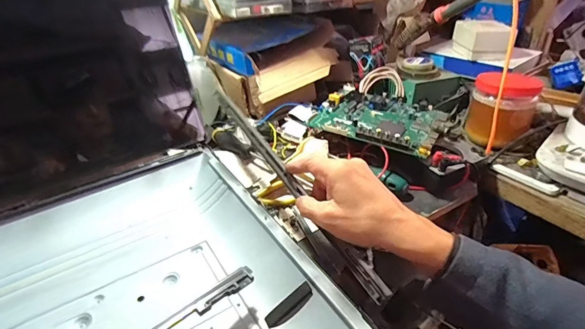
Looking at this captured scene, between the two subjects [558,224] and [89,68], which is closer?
[558,224]

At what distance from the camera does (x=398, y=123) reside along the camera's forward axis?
0.580m

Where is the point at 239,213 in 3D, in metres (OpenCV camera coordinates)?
(-0.068, 0.063, 0.465)

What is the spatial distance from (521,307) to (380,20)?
25.49 inches

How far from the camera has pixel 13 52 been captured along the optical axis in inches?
59.69

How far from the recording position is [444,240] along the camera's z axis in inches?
13.15

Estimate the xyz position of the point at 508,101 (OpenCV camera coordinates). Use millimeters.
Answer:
(329, -95, 549)

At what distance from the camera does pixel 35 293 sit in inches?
15.84

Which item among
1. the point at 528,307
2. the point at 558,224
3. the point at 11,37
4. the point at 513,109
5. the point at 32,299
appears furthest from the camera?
the point at 11,37

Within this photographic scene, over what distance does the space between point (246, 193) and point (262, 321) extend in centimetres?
17.1

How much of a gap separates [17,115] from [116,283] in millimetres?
1503

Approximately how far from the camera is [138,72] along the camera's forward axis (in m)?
1.973

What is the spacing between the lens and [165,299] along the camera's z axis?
387 millimetres

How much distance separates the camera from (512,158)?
1.838 ft

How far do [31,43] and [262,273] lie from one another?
174.8 centimetres

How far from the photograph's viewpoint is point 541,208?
499 mm

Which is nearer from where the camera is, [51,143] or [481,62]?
[481,62]

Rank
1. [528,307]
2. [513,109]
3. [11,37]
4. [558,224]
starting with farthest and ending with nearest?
[11,37] > [513,109] > [558,224] > [528,307]

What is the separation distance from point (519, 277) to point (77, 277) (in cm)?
46.3

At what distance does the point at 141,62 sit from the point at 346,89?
1.641m

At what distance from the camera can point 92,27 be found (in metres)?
1.780

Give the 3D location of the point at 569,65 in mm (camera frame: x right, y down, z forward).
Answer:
(513, -183, 668)

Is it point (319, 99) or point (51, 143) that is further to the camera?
point (51, 143)
